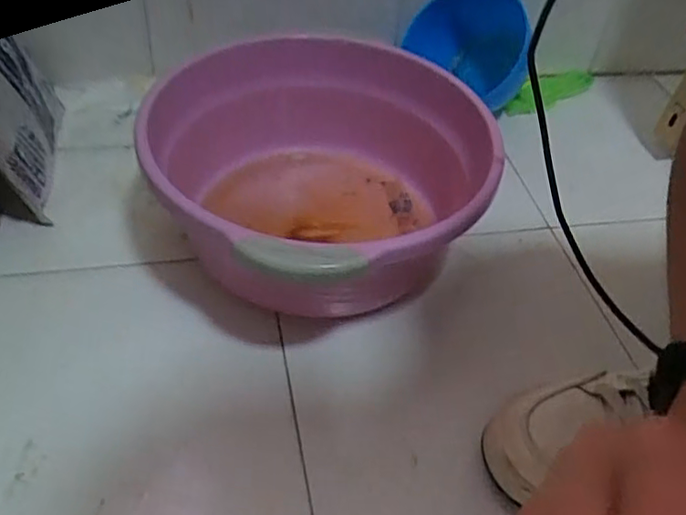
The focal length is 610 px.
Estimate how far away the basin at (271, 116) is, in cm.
55.0
